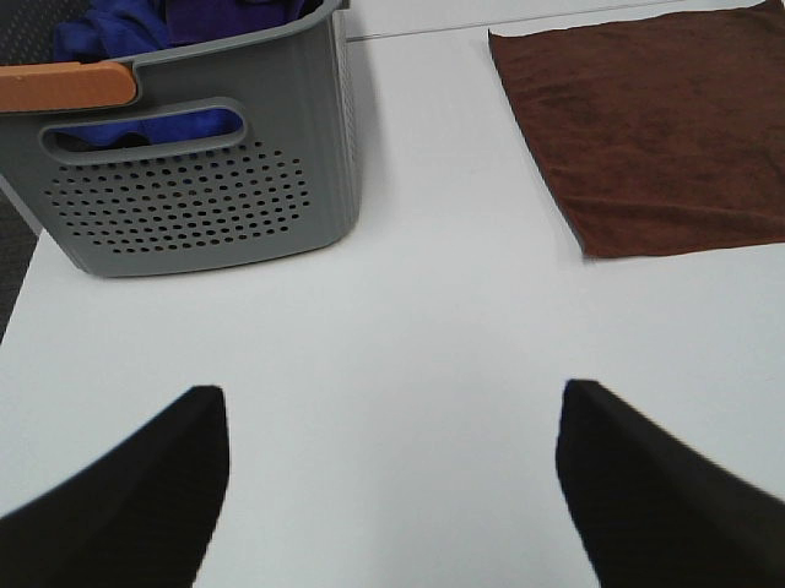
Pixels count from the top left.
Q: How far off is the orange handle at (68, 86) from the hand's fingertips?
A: Straight-line range from the fingertips to the orange handle at (68, 86): 293 mm.
